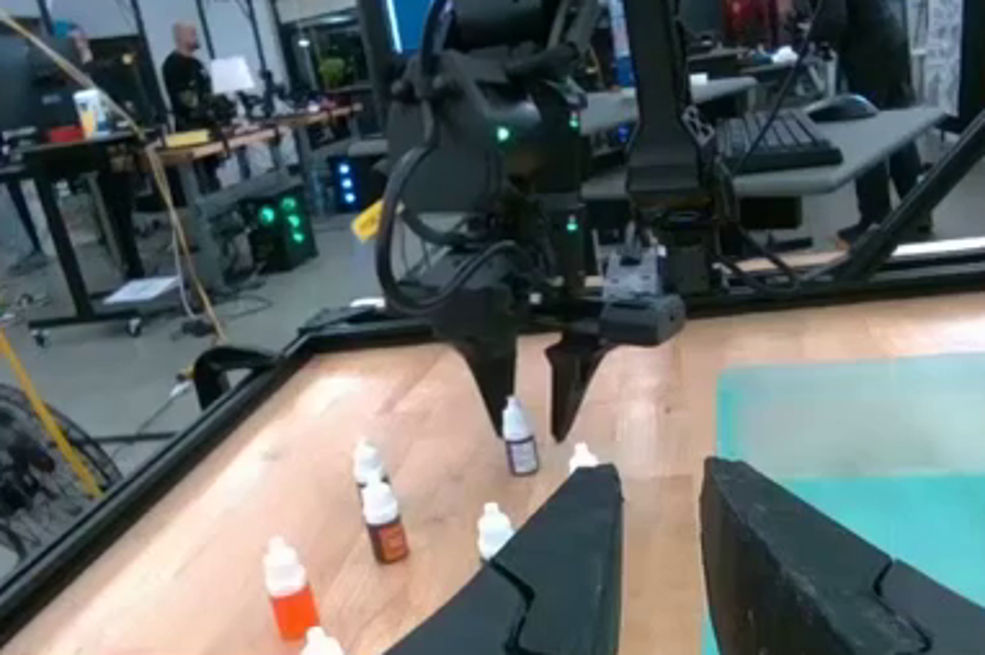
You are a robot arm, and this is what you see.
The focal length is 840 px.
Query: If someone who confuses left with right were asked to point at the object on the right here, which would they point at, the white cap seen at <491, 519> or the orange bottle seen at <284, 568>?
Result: the orange bottle
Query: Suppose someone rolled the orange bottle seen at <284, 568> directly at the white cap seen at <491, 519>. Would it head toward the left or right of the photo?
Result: right
